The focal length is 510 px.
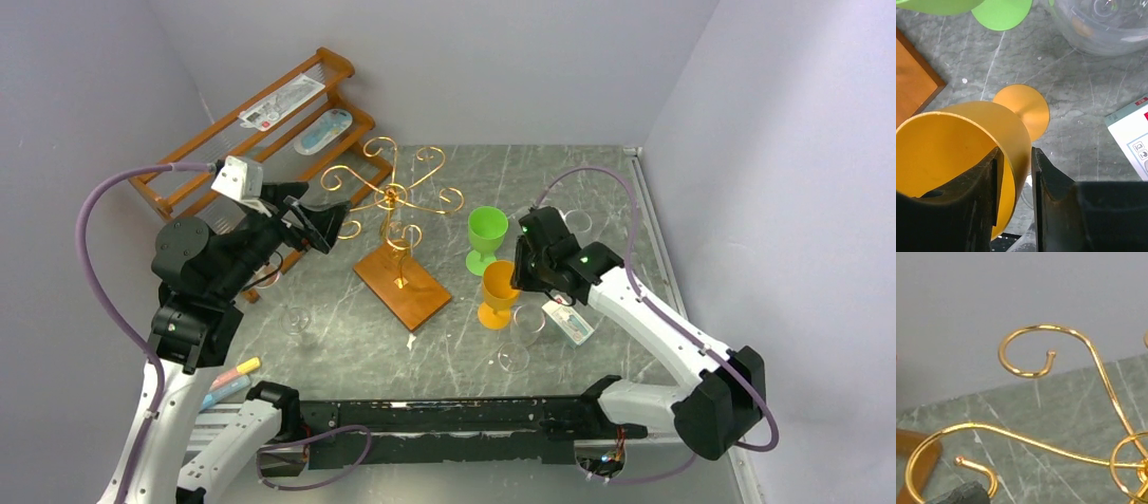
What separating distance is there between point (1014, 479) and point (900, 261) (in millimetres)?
288

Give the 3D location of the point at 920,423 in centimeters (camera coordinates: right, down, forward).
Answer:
(-13.1, 6.3, 74.5)

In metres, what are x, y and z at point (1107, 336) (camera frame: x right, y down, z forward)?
(0.140, -0.068, 0.838)

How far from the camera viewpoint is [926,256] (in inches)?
25.66

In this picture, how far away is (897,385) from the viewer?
0.748 meters

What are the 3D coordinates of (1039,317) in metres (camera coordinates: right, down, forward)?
(0.029, -0.085, 0.764)

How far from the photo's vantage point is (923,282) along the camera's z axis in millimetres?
670

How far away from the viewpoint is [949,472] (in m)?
0.678

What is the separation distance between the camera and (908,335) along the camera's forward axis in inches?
27.88

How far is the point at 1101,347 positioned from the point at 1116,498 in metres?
0.288

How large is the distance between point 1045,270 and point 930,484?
31.6cm

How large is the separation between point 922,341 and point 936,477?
17.8cm

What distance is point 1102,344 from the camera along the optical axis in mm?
845

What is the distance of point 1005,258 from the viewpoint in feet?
2.263

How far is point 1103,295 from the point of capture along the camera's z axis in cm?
78.2

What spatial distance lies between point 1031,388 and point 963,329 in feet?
0.467

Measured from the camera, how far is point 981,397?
792 mm
